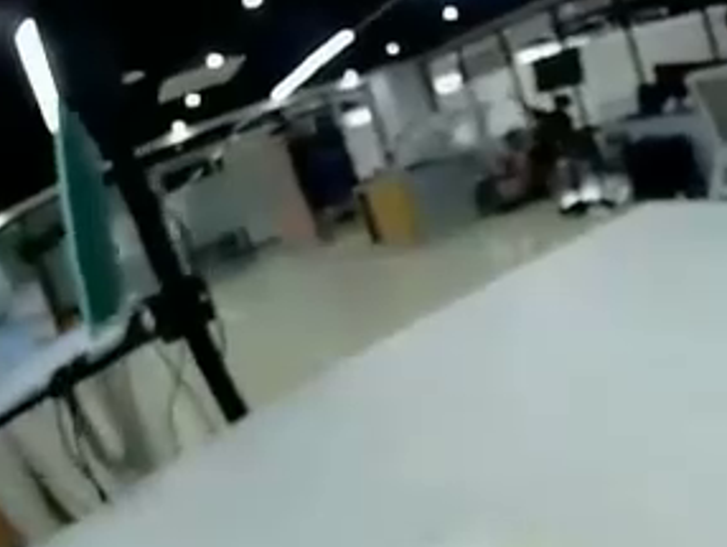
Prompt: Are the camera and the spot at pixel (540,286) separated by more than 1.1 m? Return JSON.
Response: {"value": false}

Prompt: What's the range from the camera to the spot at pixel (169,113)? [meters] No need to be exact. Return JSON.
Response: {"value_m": 5.75}

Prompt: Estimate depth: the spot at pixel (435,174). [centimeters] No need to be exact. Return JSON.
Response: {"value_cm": 516}

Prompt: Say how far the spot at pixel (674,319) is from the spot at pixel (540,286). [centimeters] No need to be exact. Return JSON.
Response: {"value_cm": 23}

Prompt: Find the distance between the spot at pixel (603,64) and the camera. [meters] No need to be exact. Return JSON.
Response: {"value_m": 4.60}

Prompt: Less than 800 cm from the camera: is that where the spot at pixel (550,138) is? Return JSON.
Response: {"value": true}

